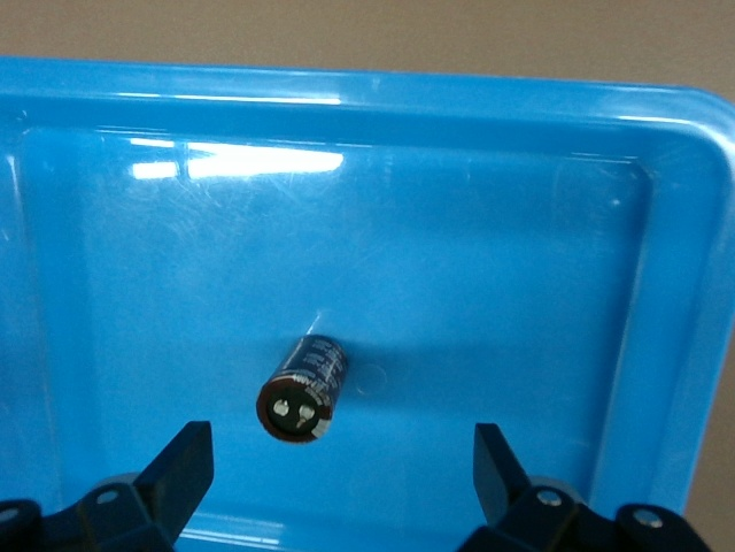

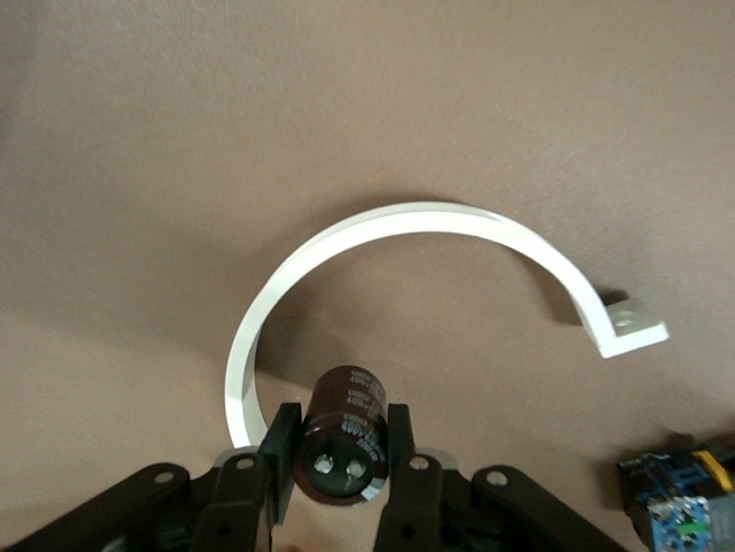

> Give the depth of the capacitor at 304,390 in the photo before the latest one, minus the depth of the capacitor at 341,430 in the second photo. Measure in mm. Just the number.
33
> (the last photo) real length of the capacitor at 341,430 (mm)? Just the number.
50
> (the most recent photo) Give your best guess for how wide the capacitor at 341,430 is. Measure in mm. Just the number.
26
